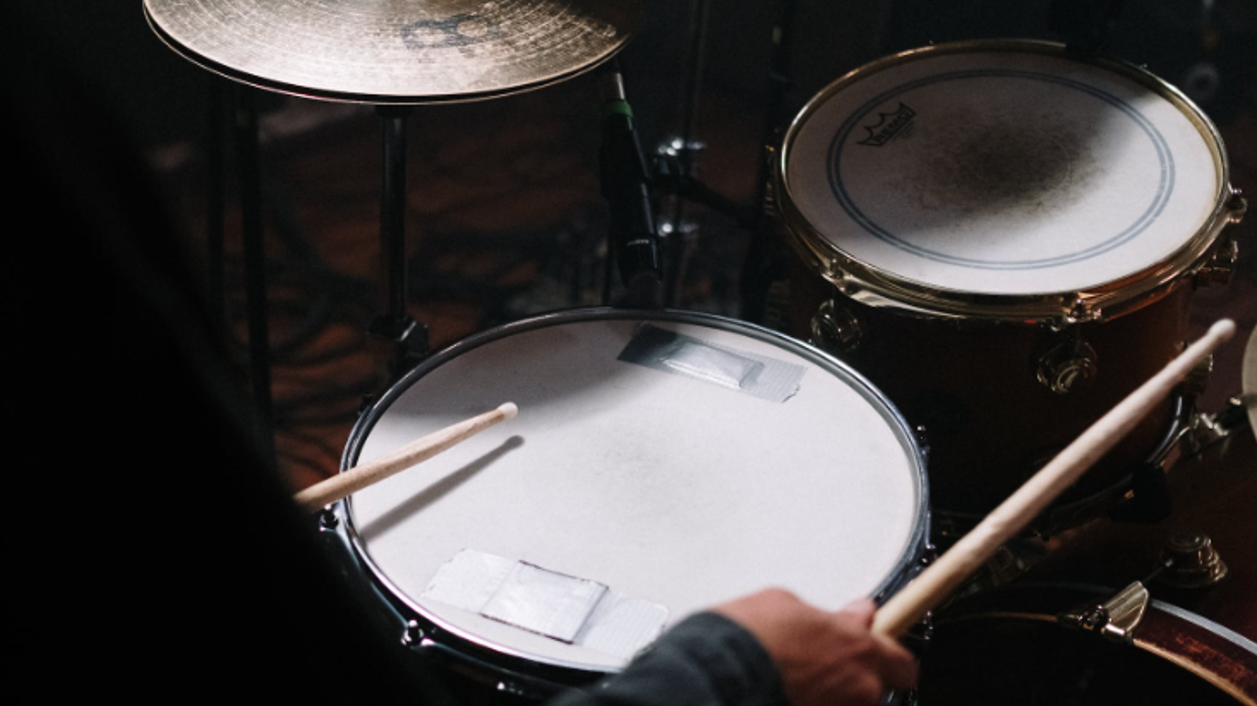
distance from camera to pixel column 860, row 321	128.9 cm
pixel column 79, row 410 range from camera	57.7 cm
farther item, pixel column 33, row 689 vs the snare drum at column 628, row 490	the snare drum at column 628, row 490
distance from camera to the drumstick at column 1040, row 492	97.1 cm
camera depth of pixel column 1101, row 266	126.1 cm
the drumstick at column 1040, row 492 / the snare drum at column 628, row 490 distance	25.7 cm
